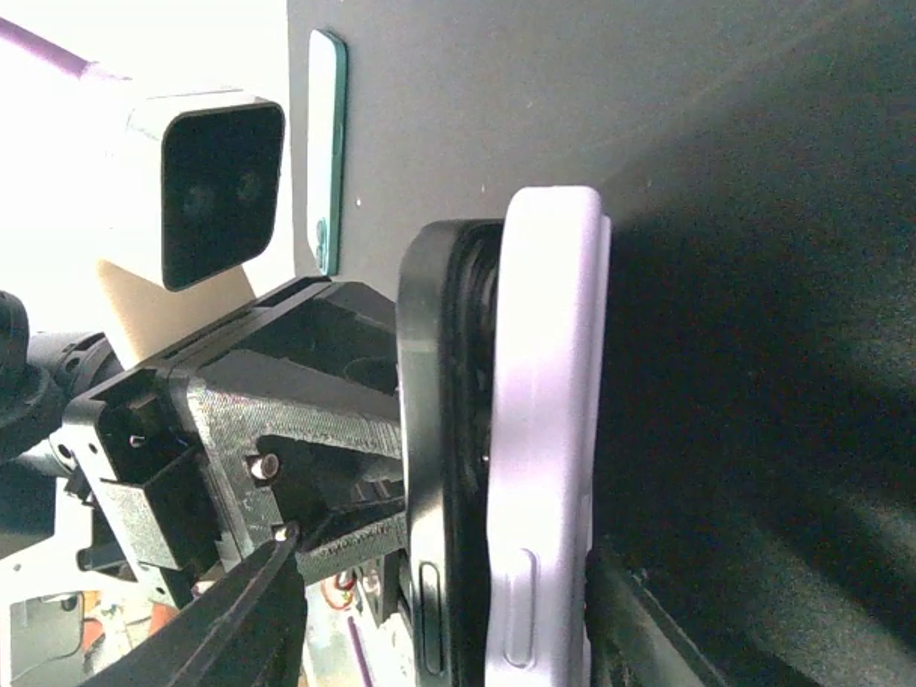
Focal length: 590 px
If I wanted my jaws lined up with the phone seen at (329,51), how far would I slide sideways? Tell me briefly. Close to 6.5 centimetres left.
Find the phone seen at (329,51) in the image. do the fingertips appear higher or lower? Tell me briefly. In the image, the fingertips appear lower than the phone seen at (329,51).
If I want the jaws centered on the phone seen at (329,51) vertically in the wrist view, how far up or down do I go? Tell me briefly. 8.6 centimetres up in the wrist view.
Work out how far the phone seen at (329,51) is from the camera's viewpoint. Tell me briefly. Roughly 33.7 centimetres.
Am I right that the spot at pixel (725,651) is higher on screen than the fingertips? No.
